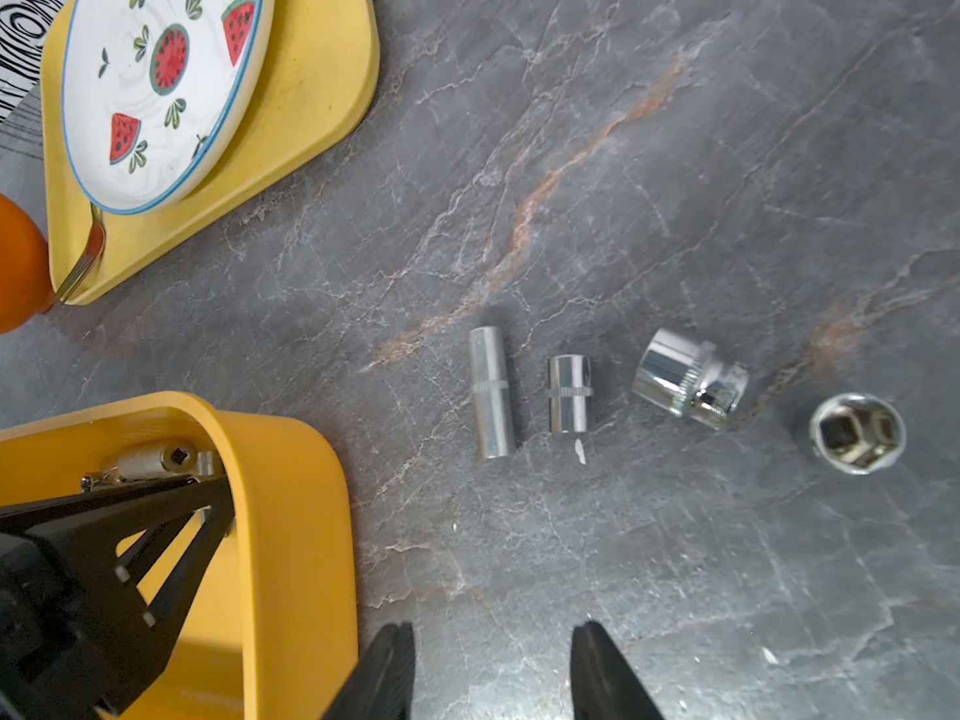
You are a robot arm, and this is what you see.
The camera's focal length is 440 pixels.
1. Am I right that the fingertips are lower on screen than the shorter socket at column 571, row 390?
yes
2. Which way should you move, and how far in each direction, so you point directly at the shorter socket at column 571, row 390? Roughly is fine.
1 inch right and 1 inch up
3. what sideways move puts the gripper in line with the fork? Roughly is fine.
11 inches left
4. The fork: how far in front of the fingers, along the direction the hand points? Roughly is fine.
11 inches
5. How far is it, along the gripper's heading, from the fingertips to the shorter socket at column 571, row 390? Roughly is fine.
3 inches
